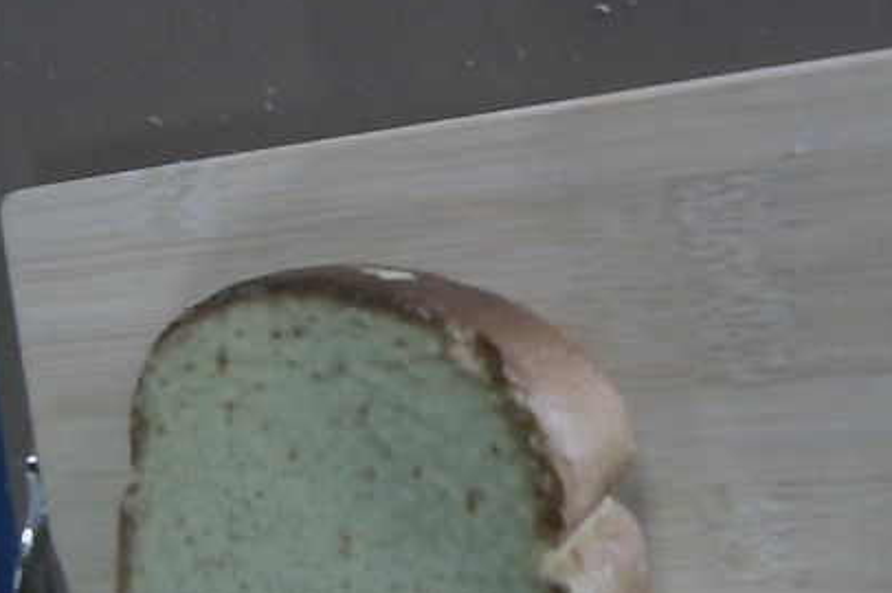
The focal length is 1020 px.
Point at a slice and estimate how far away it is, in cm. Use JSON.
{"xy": [383, 561], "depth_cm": 15.7}
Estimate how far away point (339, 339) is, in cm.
15.8
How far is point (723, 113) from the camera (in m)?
0.185
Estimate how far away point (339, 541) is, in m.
0.161
